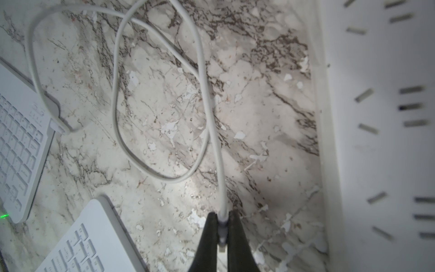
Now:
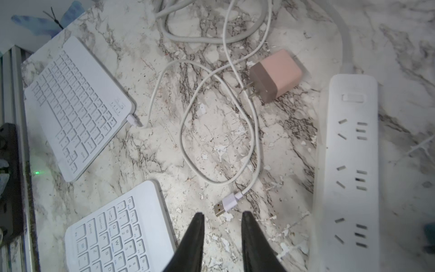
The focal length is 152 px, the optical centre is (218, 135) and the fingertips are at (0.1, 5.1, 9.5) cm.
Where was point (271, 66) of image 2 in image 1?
out of view
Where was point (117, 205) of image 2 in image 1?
[70, 239]
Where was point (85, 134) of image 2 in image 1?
[17, 162]
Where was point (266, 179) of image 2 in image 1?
[242, 154]
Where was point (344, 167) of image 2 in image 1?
[371, 91]
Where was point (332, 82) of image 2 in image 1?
out of view
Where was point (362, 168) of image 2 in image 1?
[411, 81]
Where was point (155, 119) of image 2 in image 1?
[83, 116]
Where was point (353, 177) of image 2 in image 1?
[393, 105]
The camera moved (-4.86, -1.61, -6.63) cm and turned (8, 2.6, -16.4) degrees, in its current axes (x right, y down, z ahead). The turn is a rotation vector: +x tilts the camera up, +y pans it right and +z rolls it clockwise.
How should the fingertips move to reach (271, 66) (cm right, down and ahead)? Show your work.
Match in image 1: out of view, so can't triangulate
Estimated depth ≈ 17.2 cm
Right of the camera ≈ 6.0 cm
Down from the camera ≈ -7.2 cm
From the fingertips = (right, down, depth) - fingertips = (6.0, -7.2, 17.2) - (0.1, 5.1, 9.5) = (5.9, -12.3, 7.7) cm
If I closed now, would that point be between the fingertips? no
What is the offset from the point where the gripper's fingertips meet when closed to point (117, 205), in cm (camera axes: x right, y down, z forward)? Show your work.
Match in image 1: (70, 239)
Lens distortion: small
Corrected for the turn = (70, 239) rotated by (-8, -2.6, 16.4) degrees = (10, 223)
Shift in x = 10 - 117 = -107 px
Pixels from centre = 10 - 218 = -208 px
Depth = (focal length * move right - pixels from centre * move ahead) / shift = (152 * (-4.86) - (-208) * (-6.63)) / (-107) = (-738.72 - 1379.04) / (-107) = -2117.76 / (-107) = 19.8 cm
Right of the camera ≈ -13.3 cm
Down from the camera ≈ 8.6 cm
From the fingertips = (right, down, depth) - fingertips = (-13.3, 8.6, 19.8) - (0.1, 5.1, 9.5) = (-13.4, 3.5, 10.3) cm
If I closed now, would that point be between the fingertips? no
